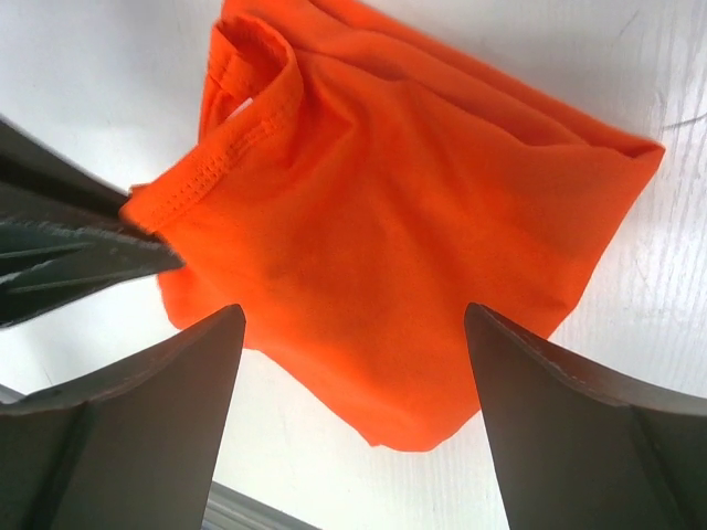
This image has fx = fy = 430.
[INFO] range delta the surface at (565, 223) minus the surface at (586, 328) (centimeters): -2.6
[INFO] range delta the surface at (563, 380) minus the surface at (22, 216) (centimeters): -5.8
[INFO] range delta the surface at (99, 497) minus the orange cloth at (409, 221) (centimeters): -11.9
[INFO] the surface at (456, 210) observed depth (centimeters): 18.4
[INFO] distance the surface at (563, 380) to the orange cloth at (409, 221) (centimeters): 11.6
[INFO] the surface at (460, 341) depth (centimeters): 19.7
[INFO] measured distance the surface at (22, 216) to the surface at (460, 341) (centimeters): 17.5
